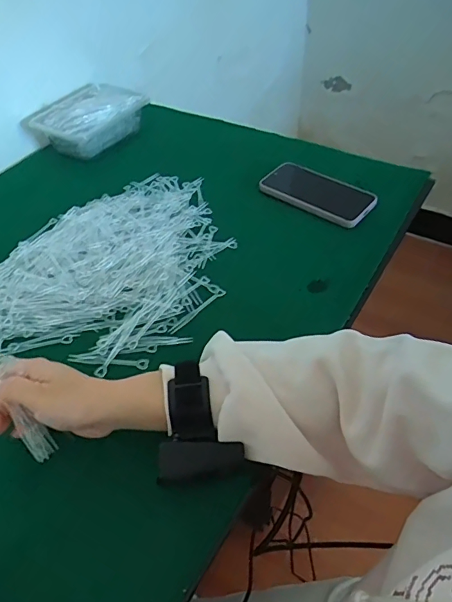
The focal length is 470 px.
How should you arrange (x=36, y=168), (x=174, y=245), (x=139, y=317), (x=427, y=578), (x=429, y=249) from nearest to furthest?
1. (x=427, y=578)
2. (x=139, y=317)
3. (x=174, y=245)
4. (x=36, y=168)
5. (x=429, y=249)

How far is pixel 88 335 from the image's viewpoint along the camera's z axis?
0.522m

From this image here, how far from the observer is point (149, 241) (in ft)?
1.972

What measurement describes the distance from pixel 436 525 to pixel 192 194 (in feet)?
1.673

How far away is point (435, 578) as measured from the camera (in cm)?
28.8

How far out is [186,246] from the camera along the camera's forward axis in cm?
60.3

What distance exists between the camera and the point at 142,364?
0.490 metres

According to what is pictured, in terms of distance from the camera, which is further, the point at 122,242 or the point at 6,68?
the point at 6,68

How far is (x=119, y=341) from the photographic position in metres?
0.510

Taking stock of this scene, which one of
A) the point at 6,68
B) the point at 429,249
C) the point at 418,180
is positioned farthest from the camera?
the point at 429,249

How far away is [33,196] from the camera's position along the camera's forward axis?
849 mm

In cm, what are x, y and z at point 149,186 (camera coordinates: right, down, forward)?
(-11.4, -17.1, 70.0)

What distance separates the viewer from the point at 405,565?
36.3cm

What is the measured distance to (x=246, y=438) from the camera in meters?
0.389

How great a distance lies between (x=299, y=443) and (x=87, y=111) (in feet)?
2.033

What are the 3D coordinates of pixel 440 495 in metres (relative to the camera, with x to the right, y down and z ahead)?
(0.157, 0.143, 0.343)

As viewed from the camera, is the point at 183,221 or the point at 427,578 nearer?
the point at 427,578

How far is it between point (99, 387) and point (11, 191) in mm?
580

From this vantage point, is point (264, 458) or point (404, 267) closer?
point (264, 458)

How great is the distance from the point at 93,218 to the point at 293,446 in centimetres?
40.3

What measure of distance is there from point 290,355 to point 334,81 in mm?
1373

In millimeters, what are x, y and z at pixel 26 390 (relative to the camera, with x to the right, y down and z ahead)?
(-166, 74, 389)

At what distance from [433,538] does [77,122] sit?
0.714 m
